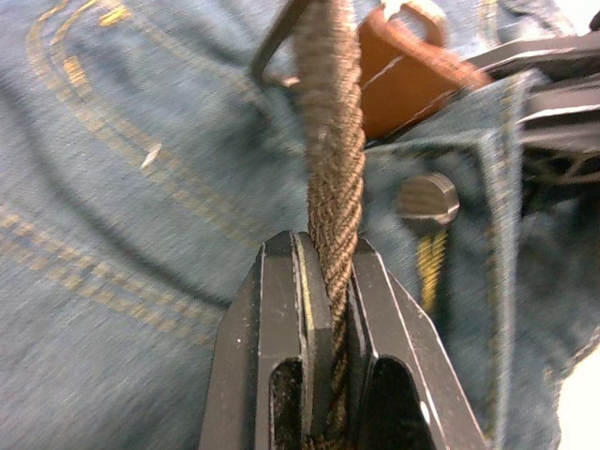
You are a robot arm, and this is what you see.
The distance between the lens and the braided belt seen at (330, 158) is 75 millimeters.
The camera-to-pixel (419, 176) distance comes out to 112 millimeters.
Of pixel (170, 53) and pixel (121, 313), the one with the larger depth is pixel (170, 53).
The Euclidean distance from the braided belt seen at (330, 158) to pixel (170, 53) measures 103 millimeters.
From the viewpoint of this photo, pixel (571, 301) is 131 millimeters away.
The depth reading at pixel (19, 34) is 130 millimeters.
